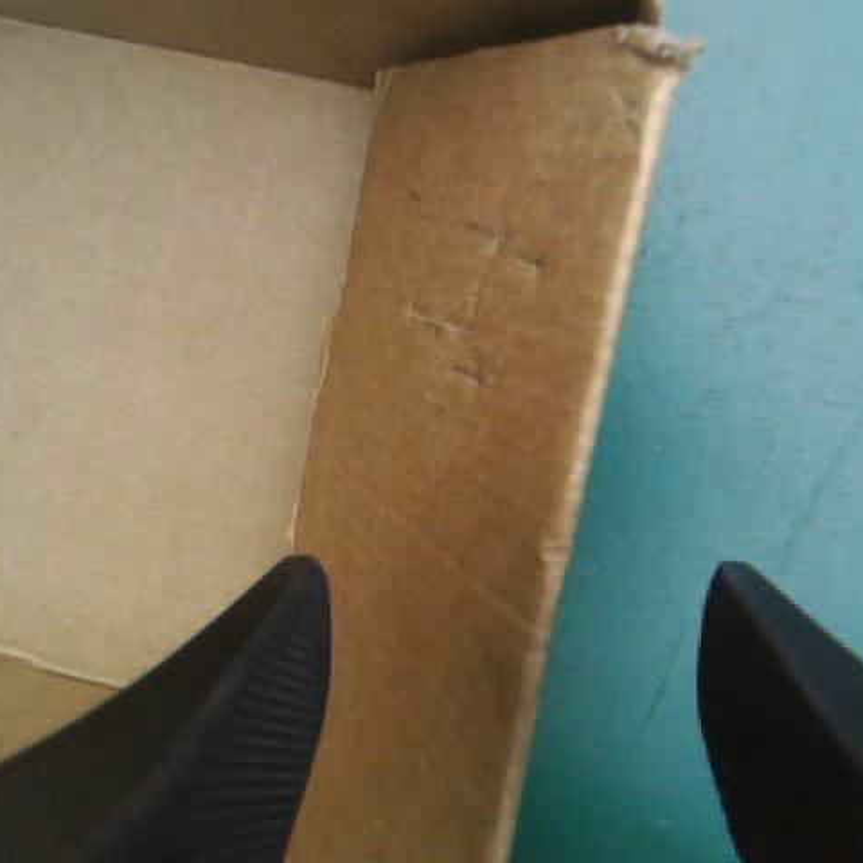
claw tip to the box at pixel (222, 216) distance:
16.2 centimetres
